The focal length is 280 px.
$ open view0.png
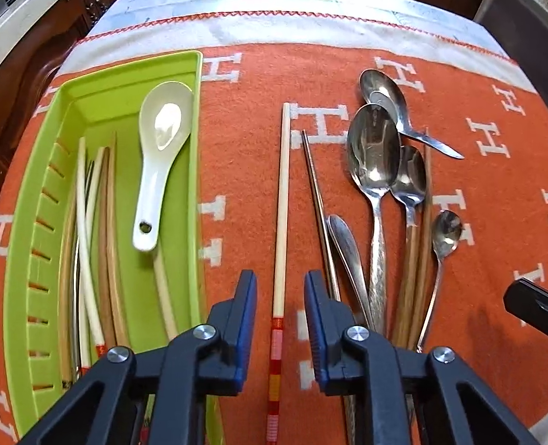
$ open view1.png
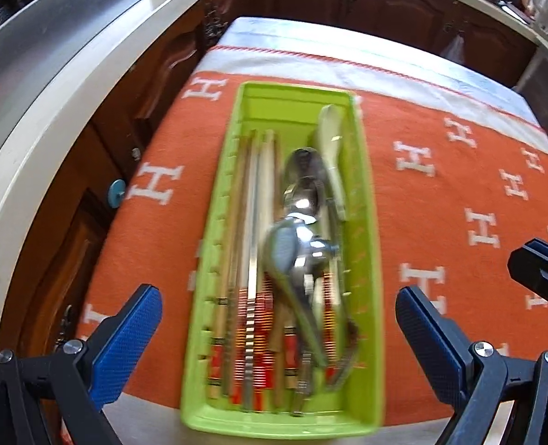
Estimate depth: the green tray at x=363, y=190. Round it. Roughly 21 centimetres.
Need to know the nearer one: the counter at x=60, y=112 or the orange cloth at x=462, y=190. The counter.
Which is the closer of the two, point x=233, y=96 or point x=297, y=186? Point x=297, y=186.
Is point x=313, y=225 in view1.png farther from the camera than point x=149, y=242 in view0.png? Yes.
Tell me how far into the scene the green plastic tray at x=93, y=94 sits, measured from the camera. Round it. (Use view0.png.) Roughly 17 centimetres.
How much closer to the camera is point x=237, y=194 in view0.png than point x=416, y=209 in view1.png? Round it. 8 centimetres.
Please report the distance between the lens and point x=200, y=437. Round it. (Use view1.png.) Roughly 16 centimetres.
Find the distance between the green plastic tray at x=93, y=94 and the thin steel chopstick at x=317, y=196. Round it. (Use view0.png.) Roughly 18 centimetres.
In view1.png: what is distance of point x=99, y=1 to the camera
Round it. Roughly 21 centimetres.
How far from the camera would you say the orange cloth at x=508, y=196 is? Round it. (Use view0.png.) Roughly 18 centimetres.
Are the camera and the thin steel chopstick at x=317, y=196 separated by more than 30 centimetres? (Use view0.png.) No.
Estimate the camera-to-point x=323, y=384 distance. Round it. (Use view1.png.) Roughly 18 centimetres.
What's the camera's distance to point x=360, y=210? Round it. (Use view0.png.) Roughly 17 centimetres.
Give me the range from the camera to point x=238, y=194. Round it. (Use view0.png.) Roughly 17 centimetres.
